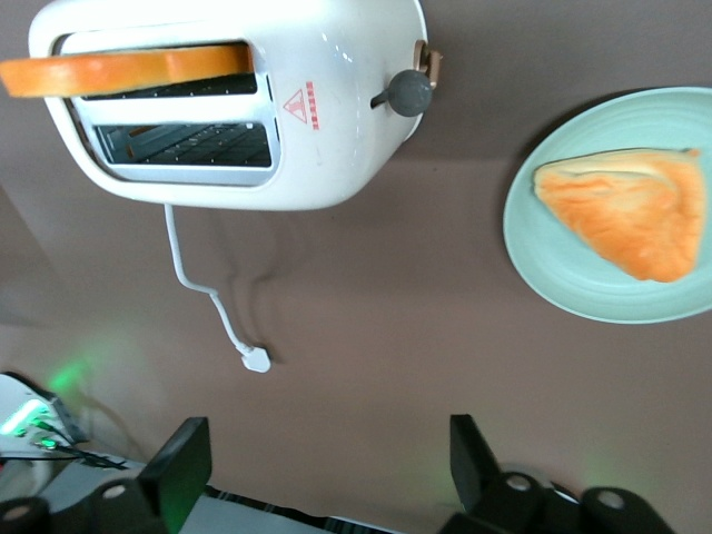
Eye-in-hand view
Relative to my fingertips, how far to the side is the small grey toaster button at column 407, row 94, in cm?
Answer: Just about 3.4 centimetres right.
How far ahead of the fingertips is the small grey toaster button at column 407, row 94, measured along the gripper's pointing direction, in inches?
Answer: About 3.5 inches, forward only.
